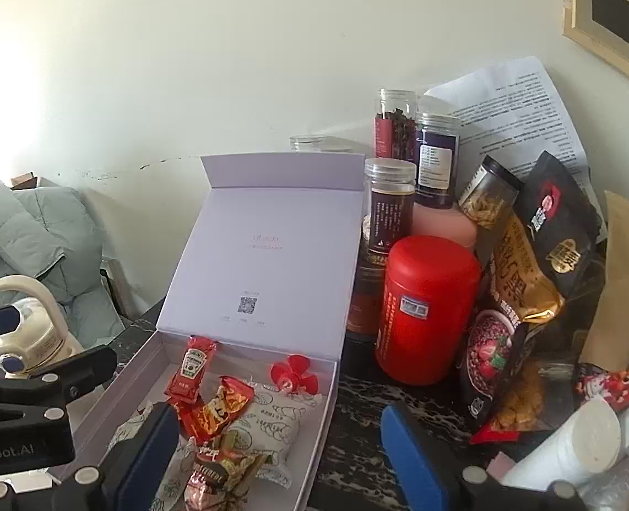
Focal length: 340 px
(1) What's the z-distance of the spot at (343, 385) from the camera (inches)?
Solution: 14.7 in
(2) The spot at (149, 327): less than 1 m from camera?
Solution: yes
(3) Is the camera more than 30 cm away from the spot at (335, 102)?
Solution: yes
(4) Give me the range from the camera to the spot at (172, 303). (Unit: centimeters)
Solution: 38.5 cm
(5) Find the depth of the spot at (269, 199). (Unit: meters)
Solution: 0.452 m
